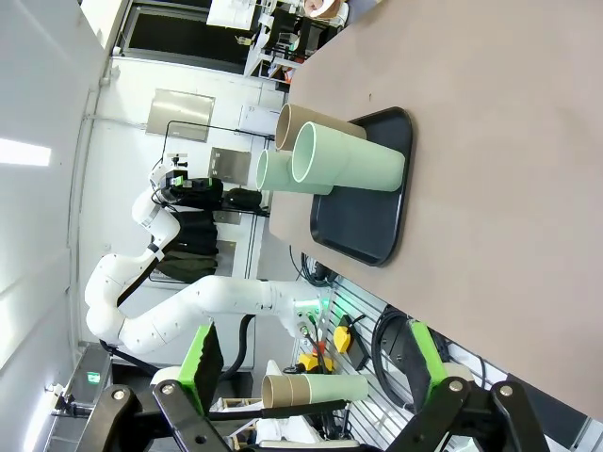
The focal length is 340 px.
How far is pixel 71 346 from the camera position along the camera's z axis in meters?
3.68

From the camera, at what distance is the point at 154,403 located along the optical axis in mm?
104

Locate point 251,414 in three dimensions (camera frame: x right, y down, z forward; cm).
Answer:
(-10.6, 36.6, 63.1)

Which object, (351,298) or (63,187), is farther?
(63,187)

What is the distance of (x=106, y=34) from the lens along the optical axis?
314.4 centimetres

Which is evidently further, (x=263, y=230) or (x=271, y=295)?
(x=263, y=230)

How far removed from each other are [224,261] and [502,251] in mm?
4328

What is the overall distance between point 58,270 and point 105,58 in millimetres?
2700

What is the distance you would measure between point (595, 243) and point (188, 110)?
4.44 m

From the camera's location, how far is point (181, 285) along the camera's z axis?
13.844ft

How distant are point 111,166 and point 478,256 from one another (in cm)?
440.1

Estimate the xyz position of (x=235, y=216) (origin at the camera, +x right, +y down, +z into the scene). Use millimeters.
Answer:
(-885, -270, 4404)

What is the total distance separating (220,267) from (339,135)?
4195 millimetres

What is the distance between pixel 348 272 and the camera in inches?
25.19

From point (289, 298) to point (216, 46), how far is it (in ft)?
14.08

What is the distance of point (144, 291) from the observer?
407.6cm

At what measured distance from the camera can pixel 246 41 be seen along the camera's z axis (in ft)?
10.78

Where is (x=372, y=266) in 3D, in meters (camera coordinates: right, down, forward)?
(0.112, 0.047, 0.537)

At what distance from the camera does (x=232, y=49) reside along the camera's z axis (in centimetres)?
413.8

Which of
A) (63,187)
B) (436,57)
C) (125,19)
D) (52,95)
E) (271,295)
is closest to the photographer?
(436,57)

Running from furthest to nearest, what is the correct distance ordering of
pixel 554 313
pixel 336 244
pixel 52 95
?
pixel 52 95
pixel 336 244
pixel 554 313

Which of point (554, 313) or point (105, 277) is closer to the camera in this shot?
point (554, 313)

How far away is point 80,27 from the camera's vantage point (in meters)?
2.44
